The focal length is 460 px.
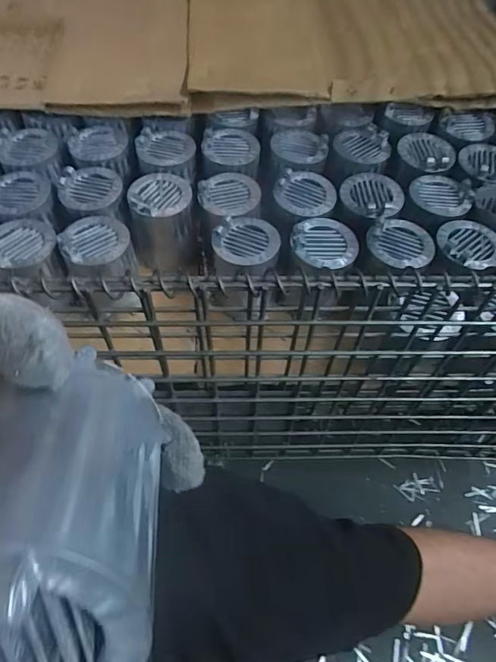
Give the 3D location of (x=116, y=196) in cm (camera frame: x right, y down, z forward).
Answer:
(-17.8, -18.2, 62.0)

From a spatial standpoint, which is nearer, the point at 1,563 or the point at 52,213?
the point at 1,563

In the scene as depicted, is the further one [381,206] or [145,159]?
[145,159]

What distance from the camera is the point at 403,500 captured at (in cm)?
75.1

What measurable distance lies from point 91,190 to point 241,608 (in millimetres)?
530

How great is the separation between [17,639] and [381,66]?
78.6 cm

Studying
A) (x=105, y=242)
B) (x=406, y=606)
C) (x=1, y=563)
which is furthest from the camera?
(x=105, y=242)

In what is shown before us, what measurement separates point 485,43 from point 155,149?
536mm

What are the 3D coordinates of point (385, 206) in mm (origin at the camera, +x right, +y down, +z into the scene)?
(176, -159, 586)

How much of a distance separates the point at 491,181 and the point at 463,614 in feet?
1.785

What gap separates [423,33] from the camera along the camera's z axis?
0.721 meters

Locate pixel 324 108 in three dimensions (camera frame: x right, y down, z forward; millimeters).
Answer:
(116, -338, 695)

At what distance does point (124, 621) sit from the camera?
0.141m

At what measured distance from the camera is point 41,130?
692 mm

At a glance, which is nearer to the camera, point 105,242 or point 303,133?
point 105,242

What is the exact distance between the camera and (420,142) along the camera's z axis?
678 mm

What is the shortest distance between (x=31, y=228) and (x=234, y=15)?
18.64 inches

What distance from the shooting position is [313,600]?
433 mm

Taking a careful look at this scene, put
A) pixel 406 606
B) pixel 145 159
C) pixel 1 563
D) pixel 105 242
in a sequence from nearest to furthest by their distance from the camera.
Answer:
pixel 1 563 < pixel 406 606 < pixel 105 242 < pixel 145 159

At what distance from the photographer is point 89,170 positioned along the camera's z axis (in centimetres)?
64.3

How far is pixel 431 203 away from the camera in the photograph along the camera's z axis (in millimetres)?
608

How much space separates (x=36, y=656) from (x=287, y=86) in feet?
2.349

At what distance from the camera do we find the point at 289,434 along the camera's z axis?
624 mm
